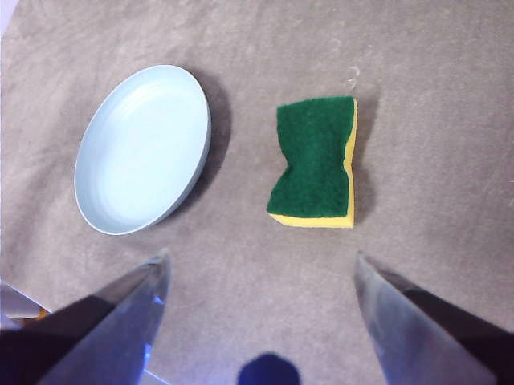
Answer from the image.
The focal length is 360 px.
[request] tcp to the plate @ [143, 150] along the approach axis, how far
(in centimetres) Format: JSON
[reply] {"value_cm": 29.7}
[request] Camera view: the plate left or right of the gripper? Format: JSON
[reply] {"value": "left"}
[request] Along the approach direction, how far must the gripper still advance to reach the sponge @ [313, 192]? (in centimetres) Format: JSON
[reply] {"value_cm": 14.2}
